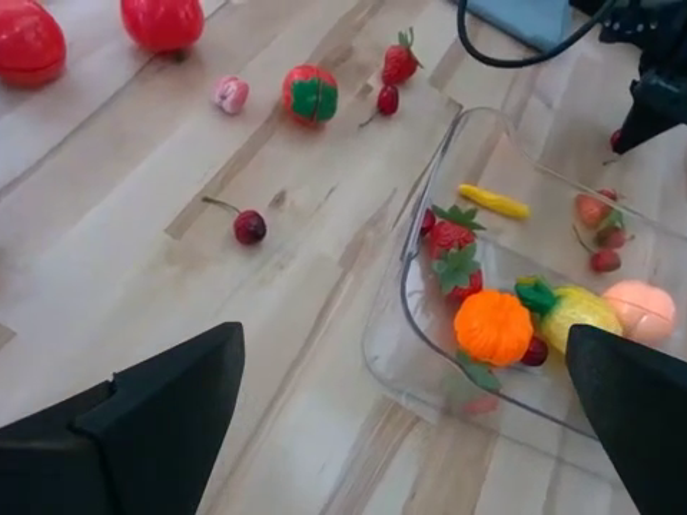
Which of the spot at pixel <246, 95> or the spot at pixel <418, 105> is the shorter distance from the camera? spot at pixel <246, 95>
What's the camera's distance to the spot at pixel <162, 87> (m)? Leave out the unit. 0.364
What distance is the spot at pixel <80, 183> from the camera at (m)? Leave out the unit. 0.315
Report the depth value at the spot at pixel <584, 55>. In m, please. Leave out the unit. 0.535
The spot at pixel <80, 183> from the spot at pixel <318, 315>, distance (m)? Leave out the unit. 0.180
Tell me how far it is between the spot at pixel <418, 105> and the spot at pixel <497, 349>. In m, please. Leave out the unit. 0.242
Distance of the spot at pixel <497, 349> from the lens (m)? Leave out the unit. 0.293
